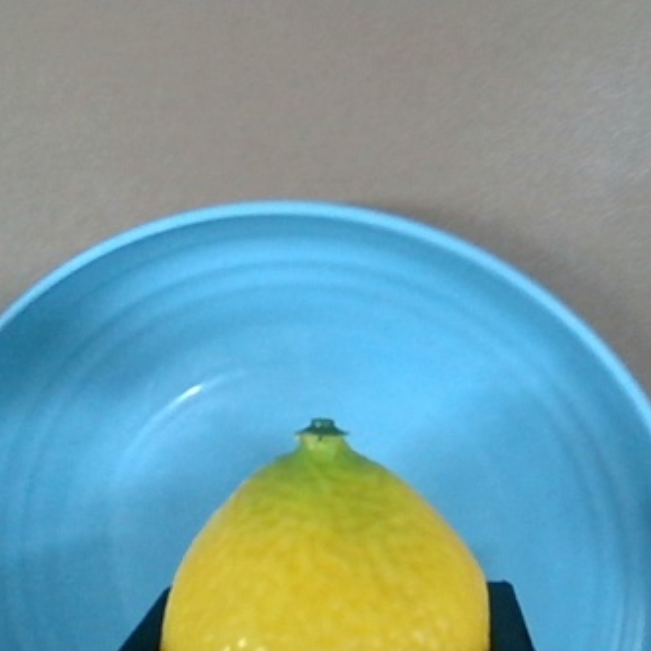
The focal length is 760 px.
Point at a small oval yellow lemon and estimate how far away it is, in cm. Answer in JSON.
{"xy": [324, 638], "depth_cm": 11.0}
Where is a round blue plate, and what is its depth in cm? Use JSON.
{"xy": [50, 451], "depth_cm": 19.8}
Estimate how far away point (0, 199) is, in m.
0.204
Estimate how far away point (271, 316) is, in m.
0.192
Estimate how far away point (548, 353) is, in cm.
17.9
